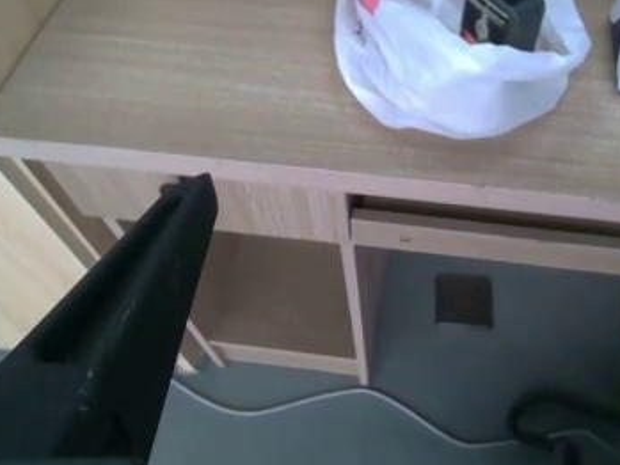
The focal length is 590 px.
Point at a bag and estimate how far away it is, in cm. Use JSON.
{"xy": [450, 36], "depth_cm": 42.5}
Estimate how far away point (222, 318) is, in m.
1.03
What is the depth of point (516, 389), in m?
1.10
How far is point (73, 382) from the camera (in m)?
0.08
